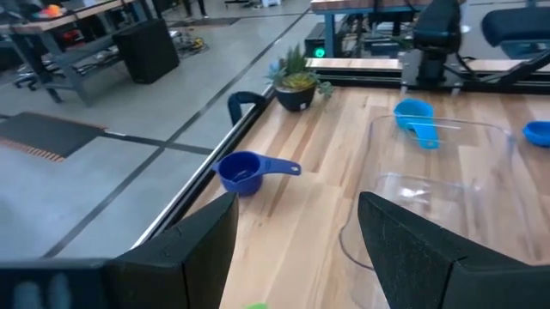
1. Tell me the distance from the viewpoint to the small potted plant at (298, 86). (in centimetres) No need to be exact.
62
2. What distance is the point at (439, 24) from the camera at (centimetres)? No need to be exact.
56
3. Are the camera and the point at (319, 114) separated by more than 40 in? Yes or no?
no
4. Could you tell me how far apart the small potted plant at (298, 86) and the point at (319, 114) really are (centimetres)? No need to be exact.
8
